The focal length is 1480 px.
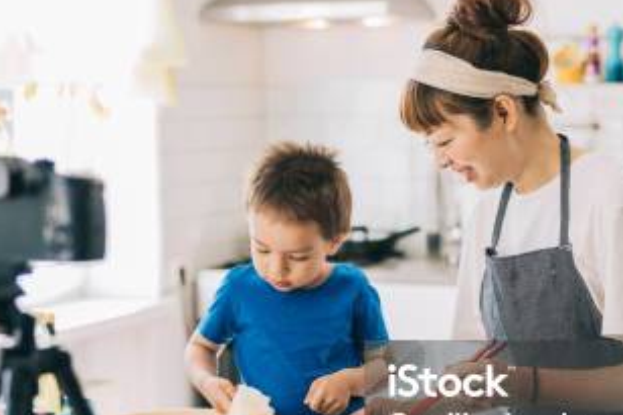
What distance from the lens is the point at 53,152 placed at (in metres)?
4.60

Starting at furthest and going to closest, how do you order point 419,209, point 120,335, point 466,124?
point 419,209
point 120,335
point 466,124

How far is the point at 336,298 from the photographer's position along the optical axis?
2.87 m

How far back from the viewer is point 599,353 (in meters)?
2.39

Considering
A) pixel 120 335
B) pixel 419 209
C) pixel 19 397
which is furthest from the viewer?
pixel 419 209

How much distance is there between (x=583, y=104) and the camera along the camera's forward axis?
524 centimetres

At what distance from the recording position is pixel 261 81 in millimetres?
5737

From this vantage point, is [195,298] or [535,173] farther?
[195,298]

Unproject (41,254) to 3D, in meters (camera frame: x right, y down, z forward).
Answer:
(-0.31, 0.05, 1.69)

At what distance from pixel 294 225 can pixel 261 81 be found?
3.05 m

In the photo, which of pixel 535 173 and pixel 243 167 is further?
pixel 243 167

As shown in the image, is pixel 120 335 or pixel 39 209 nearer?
pixel 39 209

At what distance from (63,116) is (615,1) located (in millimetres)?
1994

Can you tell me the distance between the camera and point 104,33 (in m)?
4.47

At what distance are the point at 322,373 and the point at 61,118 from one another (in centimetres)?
204

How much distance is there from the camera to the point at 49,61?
417 cm

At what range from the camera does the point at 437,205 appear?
550cm

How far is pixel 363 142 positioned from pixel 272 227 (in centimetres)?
285

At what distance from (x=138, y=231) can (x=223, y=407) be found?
2.32m

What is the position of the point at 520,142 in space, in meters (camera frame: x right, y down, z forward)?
(0.34, -0.10, 2.42)

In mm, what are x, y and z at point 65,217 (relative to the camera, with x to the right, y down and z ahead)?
(-285, 12, 1701)

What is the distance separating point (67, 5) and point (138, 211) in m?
0.81

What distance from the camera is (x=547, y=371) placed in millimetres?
2364
